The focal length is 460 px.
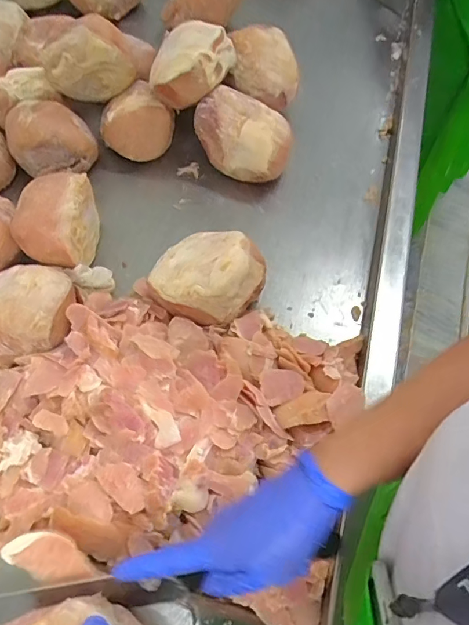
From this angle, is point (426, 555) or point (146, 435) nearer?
point (426, 555)

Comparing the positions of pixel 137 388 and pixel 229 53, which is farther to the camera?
pixel 229 53

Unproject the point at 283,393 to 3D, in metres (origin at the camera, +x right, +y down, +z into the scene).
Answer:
(0.057, 0.095, 0.540)

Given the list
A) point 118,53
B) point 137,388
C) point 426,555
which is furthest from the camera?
point 118,53

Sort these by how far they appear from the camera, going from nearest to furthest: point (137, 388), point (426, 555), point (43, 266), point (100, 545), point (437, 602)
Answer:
point (437, 602)
point (426, 555)
point (100, 545)
point (137, 388)
point (43, 266)

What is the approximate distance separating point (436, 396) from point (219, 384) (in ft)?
0.82

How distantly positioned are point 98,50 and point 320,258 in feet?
1.48

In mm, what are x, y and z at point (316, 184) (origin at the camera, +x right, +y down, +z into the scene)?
(133, -208, 742)

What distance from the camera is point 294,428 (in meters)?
0.52

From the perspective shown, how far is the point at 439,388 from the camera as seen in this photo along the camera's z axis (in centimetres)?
35.0

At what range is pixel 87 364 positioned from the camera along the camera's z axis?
54.9 cm

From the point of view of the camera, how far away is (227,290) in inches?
22.06

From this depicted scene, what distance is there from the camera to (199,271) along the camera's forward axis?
1.836 ft

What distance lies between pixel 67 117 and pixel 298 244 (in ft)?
1.35

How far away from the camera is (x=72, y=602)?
34.2 centimetres

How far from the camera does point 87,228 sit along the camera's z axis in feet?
2.07

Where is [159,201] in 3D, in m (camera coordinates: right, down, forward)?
(-0.121, -0.178, 0.731)

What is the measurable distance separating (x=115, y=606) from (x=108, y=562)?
10.8 centimetres

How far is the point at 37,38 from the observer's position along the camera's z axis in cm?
80.3

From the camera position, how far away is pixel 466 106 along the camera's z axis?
41.14 inches

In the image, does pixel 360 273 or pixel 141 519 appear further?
pixel 360 273

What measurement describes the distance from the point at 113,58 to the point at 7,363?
46.9 cm

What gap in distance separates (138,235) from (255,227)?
0.18m
